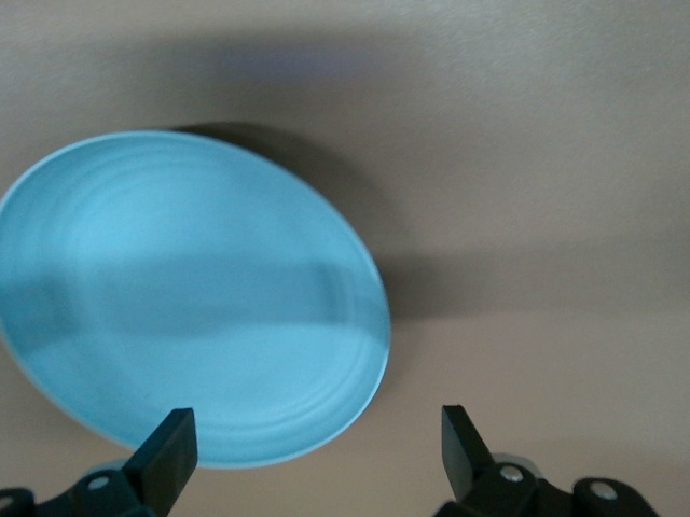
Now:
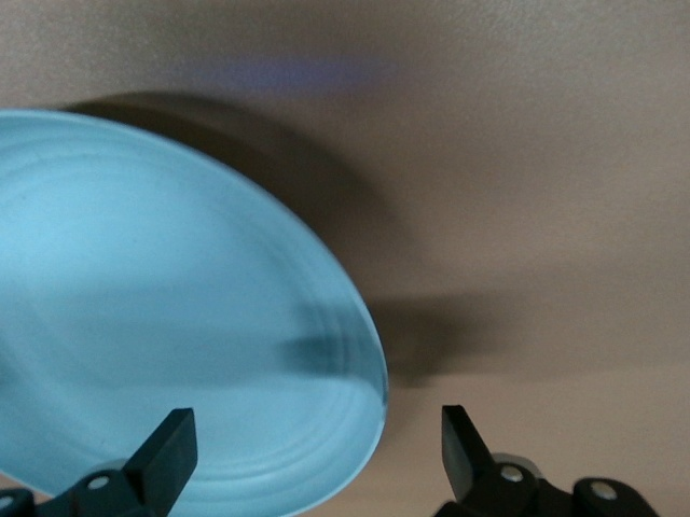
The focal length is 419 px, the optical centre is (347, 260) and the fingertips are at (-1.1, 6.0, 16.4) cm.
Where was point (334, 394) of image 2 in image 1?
[343, 351]
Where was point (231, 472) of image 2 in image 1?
[253, 422]
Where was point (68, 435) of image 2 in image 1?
[120, 388]
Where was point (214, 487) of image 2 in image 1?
[238, 435]
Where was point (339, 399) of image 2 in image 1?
[347, 355]
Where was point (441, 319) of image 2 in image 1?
[432, 280]
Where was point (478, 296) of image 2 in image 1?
[458, 263]
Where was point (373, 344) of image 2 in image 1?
[382, 299]
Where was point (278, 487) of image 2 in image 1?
[292, 432]
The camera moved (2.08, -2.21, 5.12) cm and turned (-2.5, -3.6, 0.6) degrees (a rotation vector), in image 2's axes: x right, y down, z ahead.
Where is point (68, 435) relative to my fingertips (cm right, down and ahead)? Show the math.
Same point in image 1: (120, 388)
Lens distortion: small
Without the rotation = (120, 388) rotated by (2.5, 3.6, -0.6) degrees = (157, 367)
Disparity in x = 157 - 68 = 89 px
Pixels from centre = 157 - 347 = -190 px
Depth = (focal length * move right - pixels from centre * move ahead) / disparity = (419 * 2.08 - (-190) * 5.12) / 89 = (871.52 - (-972.8)) / 89 = 1844.32 / 89 = 20.7 cm
Right of the camera: about -14.0 cm
Down from the camera: about 8.8 cm
From the fingertips = (right, down, depth) - fingertips = (-14.0, 8.8, 20.7) - (-1.1, 6.0, 16.4) = (-12.9, 2.8, 4.3) cm
Between the fingers? no
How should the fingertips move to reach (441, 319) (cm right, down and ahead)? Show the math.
Same point in image 1: (432, 280)
Lens distortion: small
Without the rotation = (432, 280) rotated by (2.5, 3.6, -0.6) degrees = (460, 261)
Disparity in y = 261 - 319 = -58 px
Pixels from centre = 261 - 260 = 1 px
Depth = (focal length * move down - pixels from centre * move ahead) / disparity = (419 * (-2.21) - 1 * 5.12) / (-58) = (-925.99 - 5.12) / (-58) = -931.11 / (-58) = 16.1 cm
Right of the camera = (x - centre x) * depth / focal length = (441 - 347) * 16.1 / 419 = 3.6 cm
Down from the camera = (y - centre y) * depth / focal length = (319 - 260) * 16.1 / 419 = 2.3 cm
From the fingertips = (right, down, depth) - fingertips = (3.6, 2.3, 16.1) - (-1.1, 6.0, 16.4) = (4.7, -3.7, -0.3) cm
Between the fingers? no
